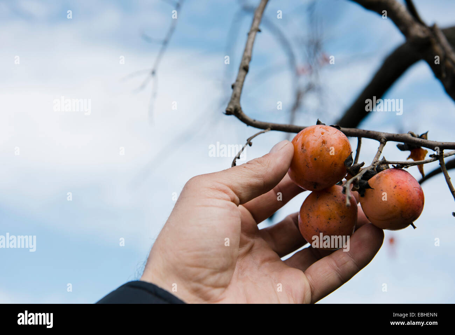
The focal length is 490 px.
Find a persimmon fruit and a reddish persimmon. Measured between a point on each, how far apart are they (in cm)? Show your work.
Persimmon fruit: pixel (319, 157), depth ≈ 34.0 cm
Reddish persimmon: pixel (392, 199), depth ≈ 32.3 cm
Offset across the image ≈ 5.4 cm
Depth offset = 34.0 - 32.3 = 1.7 cm
Distance = sqrt(offset across the image^2 + depth offset^2) = sqrt(5.4^2 + 1.7^2) = 5.7 cm
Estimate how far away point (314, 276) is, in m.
0.387
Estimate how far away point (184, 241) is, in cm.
34.2
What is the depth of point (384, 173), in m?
0.331
